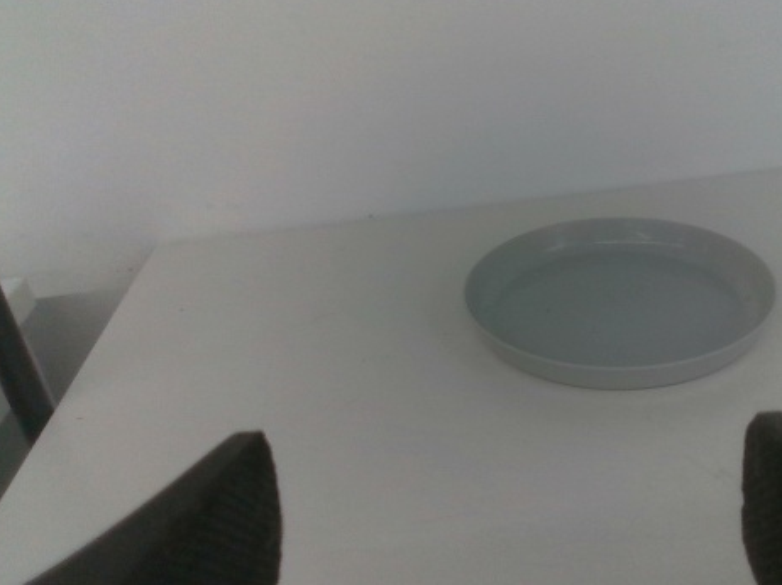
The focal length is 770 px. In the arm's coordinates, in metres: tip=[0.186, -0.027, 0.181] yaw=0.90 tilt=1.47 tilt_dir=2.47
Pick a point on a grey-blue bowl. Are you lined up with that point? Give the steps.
Grey-blue bowl: pixel (622, 298)
Going straight down, the gripper lands: below the image
Gap right in the image ~ 0.076 m
Gap up in the image ~ 0.341 m
Image right, in the arm's axes = (cos(yaw), sin(yaw)) = (cos(0.90), sin(0.90)) = (0.622, 0.783)
Image up, in the arm's axes = (-sin(yaw), cos(yaw)) = (-0.783, 0.622)
Move = gap right * image right + gap up * image up = 0.076 * (0.622, 0.783) + 0.341 * (-0.783, 0.622) = (-0.220, 0.272) m
Target = tip + move = (0.186, -0.027) + (-0.220, 0.272) = (-0.034, 0.245) m
Distance to move = sqrt((-0.220)**2 + 0.272**2) = 0.350 m
Lined up (within 0.02 m)? 0.350 >= 0.02, so no
